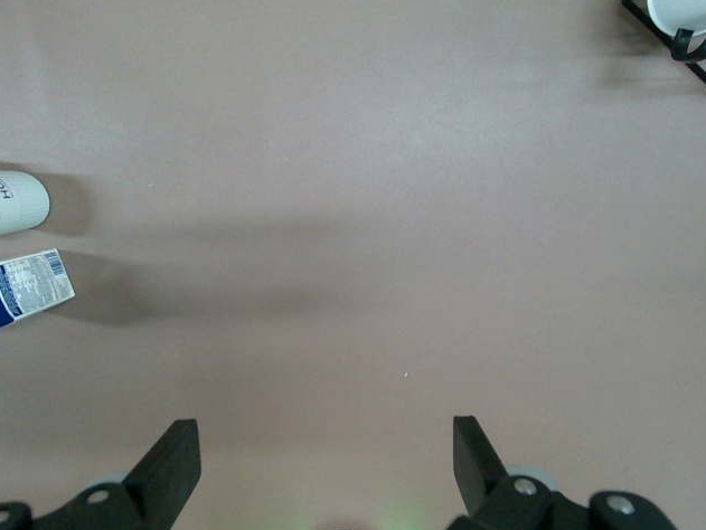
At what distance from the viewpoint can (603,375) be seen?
0.625 meters

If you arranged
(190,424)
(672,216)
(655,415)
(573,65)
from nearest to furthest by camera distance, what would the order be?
(190,424)
(573,65)
(672,216)
(655,415)

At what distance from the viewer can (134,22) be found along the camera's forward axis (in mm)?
540

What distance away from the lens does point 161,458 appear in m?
0.122

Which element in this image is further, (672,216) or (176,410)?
(176,410)

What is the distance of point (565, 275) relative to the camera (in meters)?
0.595

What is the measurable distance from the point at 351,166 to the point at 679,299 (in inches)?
19.44

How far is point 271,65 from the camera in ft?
1.794

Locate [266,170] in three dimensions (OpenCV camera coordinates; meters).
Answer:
(-0.114, -0.125, 0.575)

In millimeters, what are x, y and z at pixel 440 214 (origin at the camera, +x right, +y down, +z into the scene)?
(117, -68, 582)

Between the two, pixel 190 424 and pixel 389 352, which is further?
pixel 389 352

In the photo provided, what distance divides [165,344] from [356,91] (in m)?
0.446

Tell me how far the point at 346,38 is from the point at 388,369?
449 millimetres

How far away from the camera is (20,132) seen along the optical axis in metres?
0.572

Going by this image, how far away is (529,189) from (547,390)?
29.7 centimetres

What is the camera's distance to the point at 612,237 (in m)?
0.582

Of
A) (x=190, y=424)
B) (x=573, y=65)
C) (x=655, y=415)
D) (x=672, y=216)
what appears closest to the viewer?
(x=190, y=424)

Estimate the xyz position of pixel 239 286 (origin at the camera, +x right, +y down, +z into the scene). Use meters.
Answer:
(-0.159, 0.031, 0.611)

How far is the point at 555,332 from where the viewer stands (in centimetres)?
61.3

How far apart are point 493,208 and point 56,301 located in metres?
0.595

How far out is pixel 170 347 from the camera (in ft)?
2.077

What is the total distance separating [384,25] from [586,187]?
1.100 feet

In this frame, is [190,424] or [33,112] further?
[33,112]
